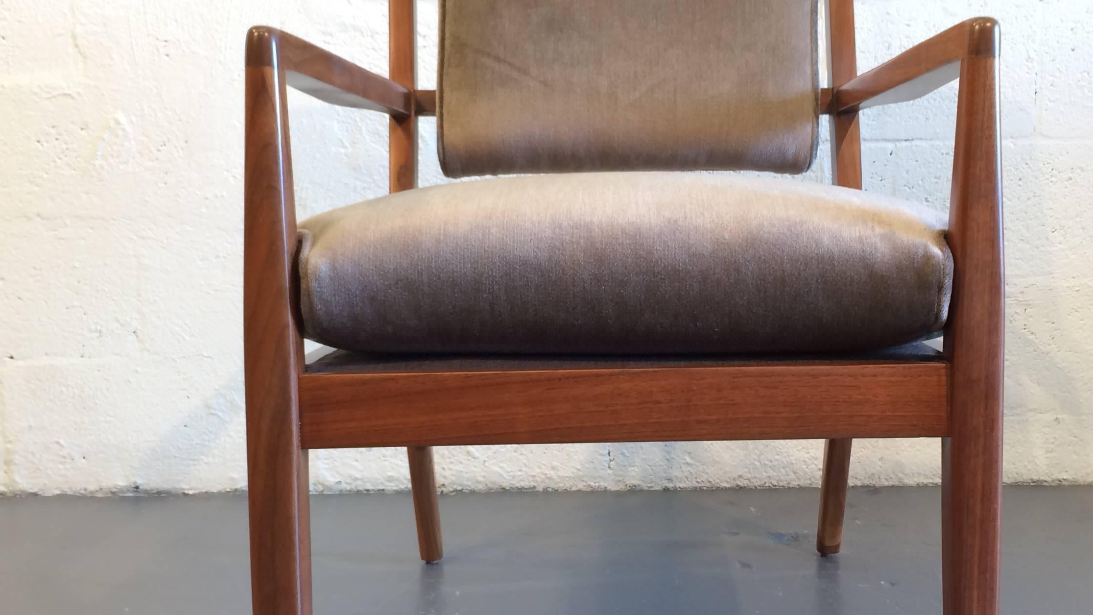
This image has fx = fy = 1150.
Say which is nearer to the lens: the surface at (x=1075, y=384) or the walnut armchair.
a: the surface at (x=1075, y=384)
b: the walnut armchair
b
checking depth order, the upholstered back cushion at pixel (x=627, y=14) or the wooden chair frame at pixel (x=613, y=384) nearer the camera?
a: the upholstered back cushion
b: the wooden chair frame
b
The surface at (x=96, y=173) and the surface at (x=736, y=389): which is further from the camera?
a: the surface at (x=96, y=173)
b: the surface at (x=736, y=389)
a
From the camera, how far is the tapered front leg at pixel (x=277, y=445)?
a: 1951 millimetres
b: 659 millimetres
c: 1359 millimetres
d: 946 millimetres
d
